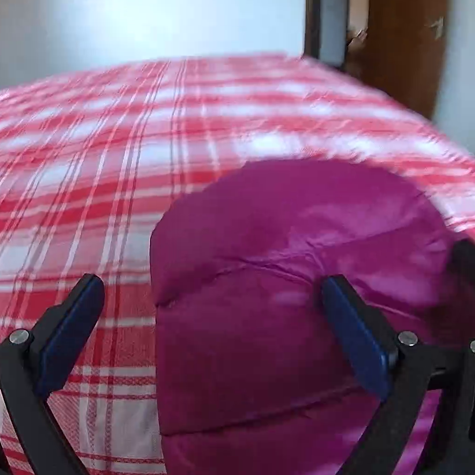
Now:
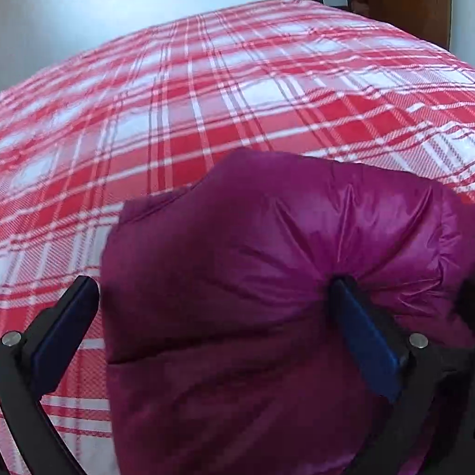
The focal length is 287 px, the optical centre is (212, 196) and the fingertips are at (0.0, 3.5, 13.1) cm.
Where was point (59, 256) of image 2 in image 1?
[89, 251]
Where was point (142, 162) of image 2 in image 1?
[166, 184]
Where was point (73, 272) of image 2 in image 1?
[106, 265]
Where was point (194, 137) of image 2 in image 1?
[210, 173]
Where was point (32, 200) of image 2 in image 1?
[54, 200]
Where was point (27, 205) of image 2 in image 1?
[49, 202]
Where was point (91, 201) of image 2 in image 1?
[120, 209]
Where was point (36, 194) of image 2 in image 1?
[59, 195]
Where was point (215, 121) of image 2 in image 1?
[228, 162]
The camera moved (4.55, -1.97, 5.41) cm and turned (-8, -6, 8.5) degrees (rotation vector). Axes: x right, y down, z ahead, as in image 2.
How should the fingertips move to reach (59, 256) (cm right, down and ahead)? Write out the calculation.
In image 1: (89, 251)
Lens distortion: too large to triangulate
Estimated depth ≈ 20.9 cm
Right of the camera ≈ -12.6 cm
Down from the camera ≈ 4.9 cm
From the fingertips = (right, down, depth) - fingertips = (-12.6, 4.9, 20.9) - (0.0, 3.5, 13.1) = (-12.6, 1.4, 7.8) cm
Between the fingers? no
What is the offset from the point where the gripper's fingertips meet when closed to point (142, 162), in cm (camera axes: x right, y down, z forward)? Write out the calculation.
In image 1: (166, 184)
Lens distortion: small
Corrected for the turn = (166, 184) rotated by (8, 6, -8.5) degrees = (192, 149)
Parallax in x = 192 - 142 = 50 px
Pixels from centre = 192 - 212 = -20 px
Depth = (focal length × move right - pixels from centre × move ahead) / parallax = (287 × 4.55 - (-20) × 5.41) / 50 = (1305.85 - (-108.2)) / 50 = 1414.05 / 50 = 28.3 cm
Right of the camera ≈ -7.1 cm
Down from the camera ≈ -3.4 cm
From the fingertips = (right, down, depth) - fingertips = (-7.1, -3.4, 28.3) - (0.0, 3.5, 13.1) = (-7.1, -6.9, 15.2) cm
Between the fingers? no
